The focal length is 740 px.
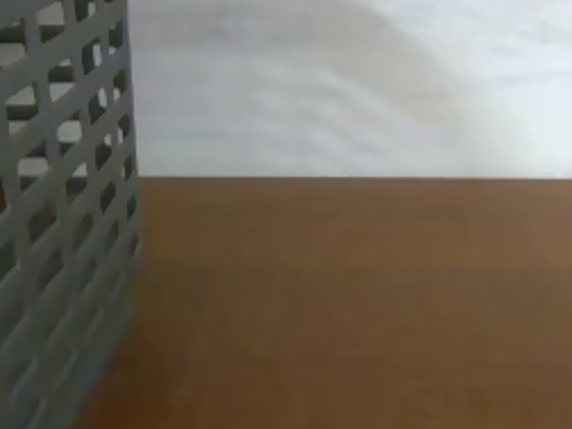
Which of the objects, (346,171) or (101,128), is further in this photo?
(346,171)

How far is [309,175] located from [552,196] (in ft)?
0.674

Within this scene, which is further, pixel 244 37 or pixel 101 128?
pixel 244 37

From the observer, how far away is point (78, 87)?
325 mm

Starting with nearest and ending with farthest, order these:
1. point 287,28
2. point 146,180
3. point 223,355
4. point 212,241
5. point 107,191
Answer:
point 107,191, point 223,355, point 212,241, point 287,28, point 146,180

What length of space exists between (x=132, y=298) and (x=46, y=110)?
0.584 ft

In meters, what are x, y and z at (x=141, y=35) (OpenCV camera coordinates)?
(-0.113, -0.143, 0.623)

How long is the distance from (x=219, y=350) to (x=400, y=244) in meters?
0.165

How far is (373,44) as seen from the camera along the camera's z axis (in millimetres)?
590

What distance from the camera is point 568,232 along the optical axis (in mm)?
514

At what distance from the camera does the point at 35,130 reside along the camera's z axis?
286 mm

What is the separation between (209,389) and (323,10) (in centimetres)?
32.7

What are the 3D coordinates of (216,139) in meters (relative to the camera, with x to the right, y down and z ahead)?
(-0.057, -0.063, 0.648)

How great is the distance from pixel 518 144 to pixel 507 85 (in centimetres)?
5.1

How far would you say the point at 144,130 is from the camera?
0.656 metres

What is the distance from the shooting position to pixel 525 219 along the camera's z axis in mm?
538

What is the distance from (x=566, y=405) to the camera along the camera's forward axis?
351 mm

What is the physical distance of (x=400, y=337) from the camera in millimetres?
415

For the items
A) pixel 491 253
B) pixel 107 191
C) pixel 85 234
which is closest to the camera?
pixel 85 234

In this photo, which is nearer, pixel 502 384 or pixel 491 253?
pixel 502 384

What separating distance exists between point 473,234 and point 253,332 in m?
0.186

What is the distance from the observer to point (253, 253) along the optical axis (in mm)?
522

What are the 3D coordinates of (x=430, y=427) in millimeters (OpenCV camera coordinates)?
(70, 103, 345)
